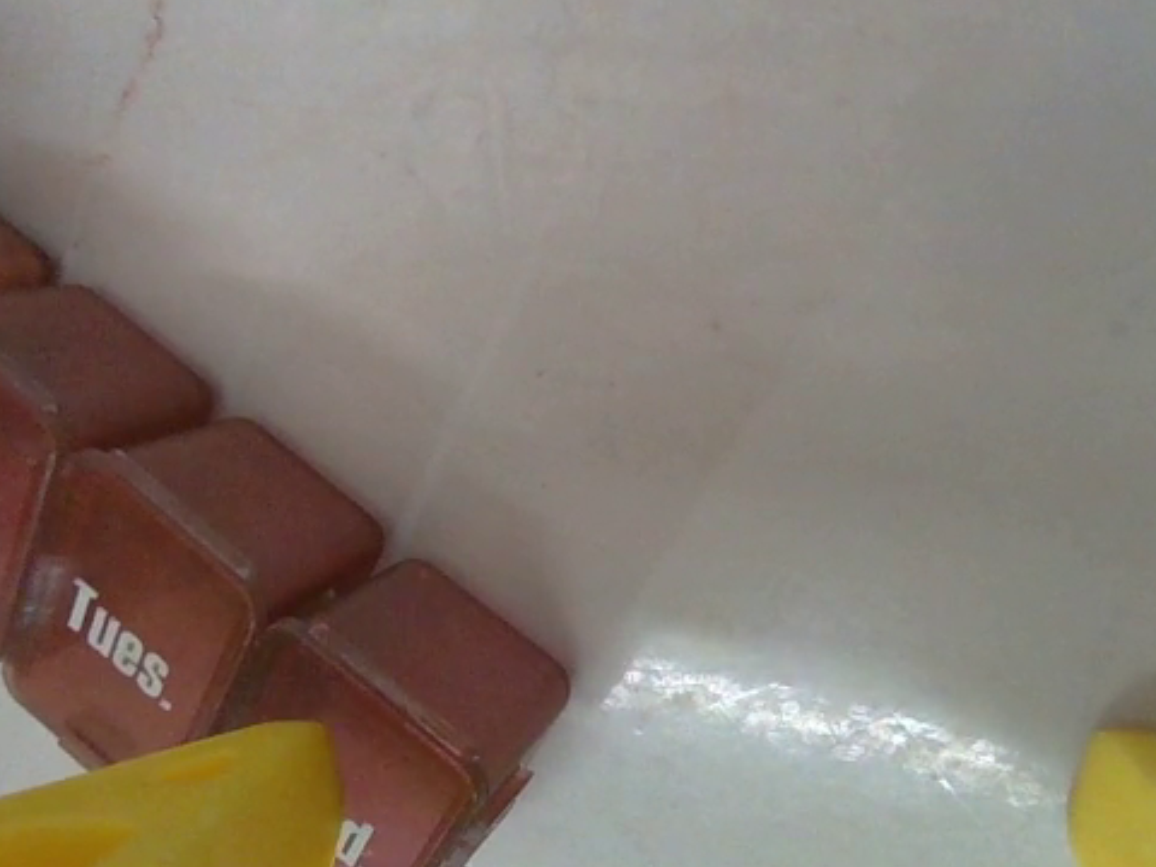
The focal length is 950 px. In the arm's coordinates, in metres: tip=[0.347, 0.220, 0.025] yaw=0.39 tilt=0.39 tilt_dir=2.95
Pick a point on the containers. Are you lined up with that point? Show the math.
Containers: at (174, 581)
Going straight down, the gripper lands at: (738, 721)
Error right in the picture: about -0.055 m
Error up in the picture: about 0.016 m
Picture right, in the arm's axes = (cos(yaw), sin(yaw)) = (cos(0.39), sin(0.39)) = (0.925, 0.380)
Picture up, in the arm's axes = (-sin(yaw), cos(yaw)) = (-0.380, 0.925)
Move = error right * picture right + error up * picture up = -0.055 * (0.925, 0.380) + 0.016 * (-0.380, 0.925) = (-0.057, -0.006) m
Target = tip + move = (0.347, 0.220) + (-0.057, -0.006) = (0.290, 0.214) m
Distance to move = sqrt((-0.057)^2 + (-0.006)^2) = 0.057 m
Lined up (within 0.02 m)? 0.057 >= 0.02, so no
